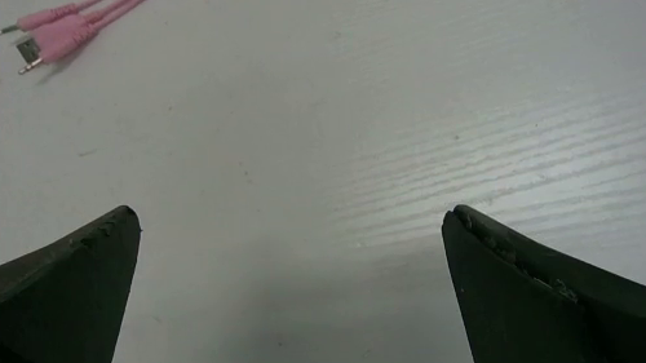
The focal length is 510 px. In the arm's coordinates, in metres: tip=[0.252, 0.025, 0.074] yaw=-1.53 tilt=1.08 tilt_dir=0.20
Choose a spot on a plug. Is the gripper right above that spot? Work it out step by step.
Plug: at (47, 38)
Going straight down, the gripper lands at: (347, 228)
Error right in the image ≈ -0.170 m
Error up in the image ≈ 0.112 m
Image right, in the arm's axes = (cos(yaw), sin(yaw)) = (cos(-1.53), sin(-1.53)) = (0.041, -0.999)
Image up, in the arm's axes = (-sin(yaw), cos(yaw)) = (0.999, 0.041)
Move = error right × image right + error up × image up = -0.170 × (0.041, -0.999) + 0.112 × (0.999, 0.041) = (0.105, 0.174) m
Goal = tip + move = (0.252, 0.025) + (0.105, 0.174) = (0.357, 0.199) m
Distance to move = √(0.105² + 0.174²) = 0.203 m
Lined up (within 0.02 m)? 0.203 ≥ 0.02, so no
